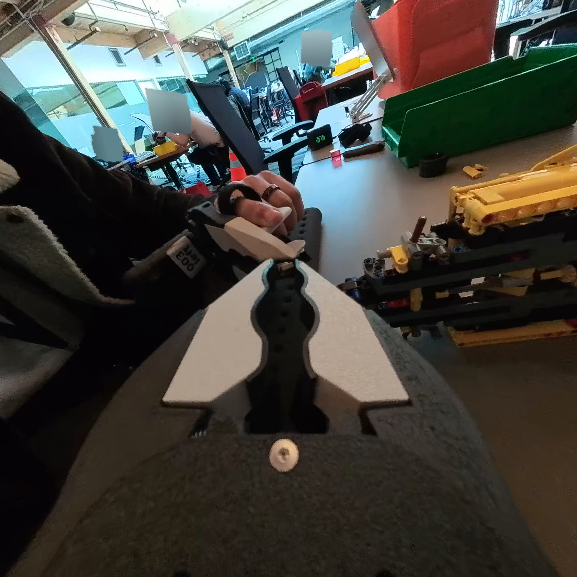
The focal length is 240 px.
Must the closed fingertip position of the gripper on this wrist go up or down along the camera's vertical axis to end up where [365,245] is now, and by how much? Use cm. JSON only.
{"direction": "up", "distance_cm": 4.6}

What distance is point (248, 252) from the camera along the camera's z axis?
0.563 ft

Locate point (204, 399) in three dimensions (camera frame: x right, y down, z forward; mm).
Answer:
(-22, 29, 64)

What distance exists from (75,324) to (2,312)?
10.1 cm

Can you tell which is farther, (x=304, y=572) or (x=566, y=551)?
(x=566, y=551)

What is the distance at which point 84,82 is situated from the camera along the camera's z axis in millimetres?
4217

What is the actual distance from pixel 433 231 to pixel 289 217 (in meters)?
0.124

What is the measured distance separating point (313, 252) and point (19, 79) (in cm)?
679.6

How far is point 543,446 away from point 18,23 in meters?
6.996

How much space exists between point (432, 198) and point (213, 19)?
23.945 ft

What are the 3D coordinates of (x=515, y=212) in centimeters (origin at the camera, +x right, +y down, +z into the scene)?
(11.6, -3.9, 12.3)

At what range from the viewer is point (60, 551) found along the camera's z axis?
0.127 ft

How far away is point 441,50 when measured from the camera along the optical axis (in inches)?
30.65

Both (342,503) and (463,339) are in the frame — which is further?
(463,339)

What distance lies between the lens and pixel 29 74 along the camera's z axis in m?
4.114

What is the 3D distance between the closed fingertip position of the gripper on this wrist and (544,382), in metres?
0.192

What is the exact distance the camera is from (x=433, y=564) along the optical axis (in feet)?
0.122

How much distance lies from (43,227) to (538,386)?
1.548 ft

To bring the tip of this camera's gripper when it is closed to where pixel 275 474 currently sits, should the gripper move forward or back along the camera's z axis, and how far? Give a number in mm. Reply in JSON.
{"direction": "back", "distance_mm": 105}

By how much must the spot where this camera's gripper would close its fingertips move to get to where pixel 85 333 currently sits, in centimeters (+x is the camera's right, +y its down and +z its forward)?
(-33.6, 9.0, 25.0)

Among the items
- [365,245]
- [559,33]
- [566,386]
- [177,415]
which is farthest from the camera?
[559,33]

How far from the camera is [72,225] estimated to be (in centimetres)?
32.5

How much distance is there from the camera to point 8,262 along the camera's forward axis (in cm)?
27.8

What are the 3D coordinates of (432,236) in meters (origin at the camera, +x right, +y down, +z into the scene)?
(0.096, -0.034, 0.162)

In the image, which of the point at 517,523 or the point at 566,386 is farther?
the point at 566,386

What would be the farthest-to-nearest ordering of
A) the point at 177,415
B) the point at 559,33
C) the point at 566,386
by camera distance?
1. the point at 559,33
2. the point at 566,386
3. the point at 177,415

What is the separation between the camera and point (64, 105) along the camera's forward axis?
4436 millimetres
